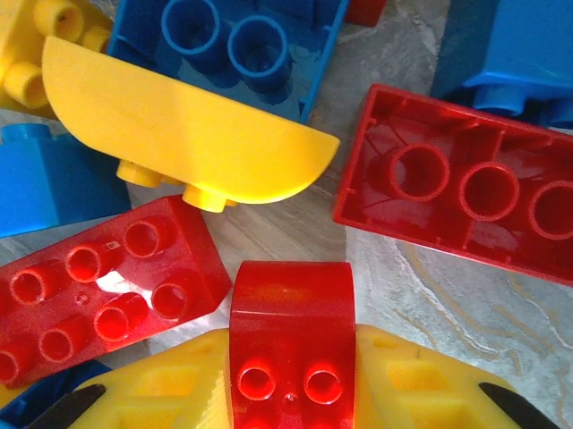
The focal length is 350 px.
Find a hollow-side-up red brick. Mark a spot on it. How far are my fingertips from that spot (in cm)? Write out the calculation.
Where the fingertips would meet: at (291, 347), depth ≈ 9.3 cm
Hollow-side-up red brick: at (457, 189), depth ≈ 7.8 cm
Ahead = object depth − fingertip depth = 7.8 − 9.3 = -1.5 cm
Right of the fingertips ≈ 3.7 cm
Down from the fingertips ≈ -4.1 cm
Distance = √(ahead² + right² + down²) = √((-1.5)² + 3.7² + (-4.1)²) = 5.7 cm
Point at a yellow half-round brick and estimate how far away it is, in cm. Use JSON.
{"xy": [178, 125], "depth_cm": 7.0}
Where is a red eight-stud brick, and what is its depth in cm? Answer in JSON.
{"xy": [99, 296], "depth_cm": 8.9}
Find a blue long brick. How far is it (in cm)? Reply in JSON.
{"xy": [235, 45], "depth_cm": 7.8}
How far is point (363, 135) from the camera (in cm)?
7.6
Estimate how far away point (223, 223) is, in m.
0.10
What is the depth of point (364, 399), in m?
0.07
